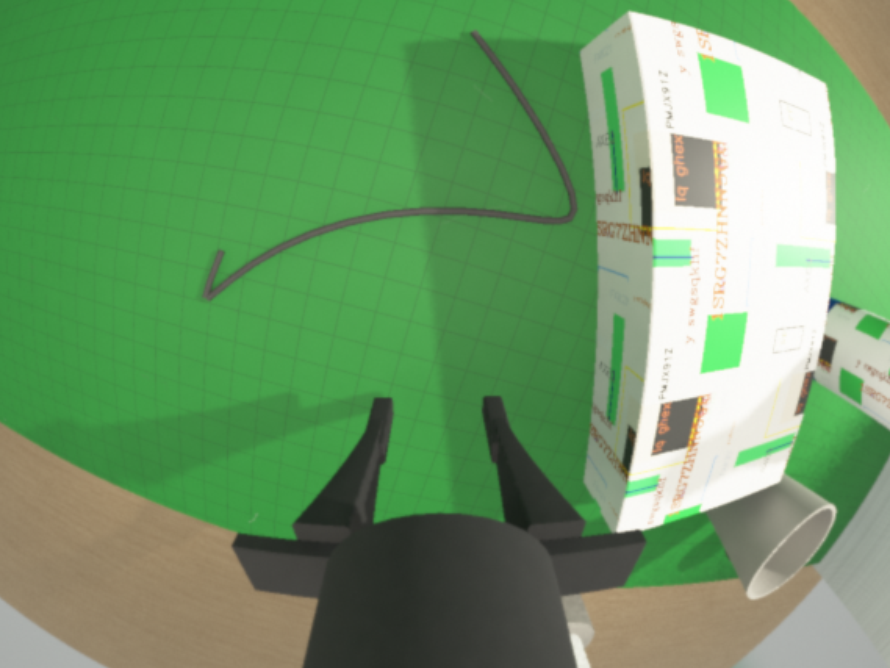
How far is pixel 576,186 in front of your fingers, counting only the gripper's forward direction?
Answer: Still 4.0 centimetres.
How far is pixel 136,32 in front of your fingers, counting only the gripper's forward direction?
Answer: Still 3.3 centimetres.
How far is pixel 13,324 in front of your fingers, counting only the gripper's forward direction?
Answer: Still 1.7 centimetres.
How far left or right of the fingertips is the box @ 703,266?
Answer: From here, 10.9 centimetres to the right.
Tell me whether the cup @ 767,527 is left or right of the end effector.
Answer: My answer: right.
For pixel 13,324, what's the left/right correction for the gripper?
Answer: I'd say 31.2 centimetres to the left.
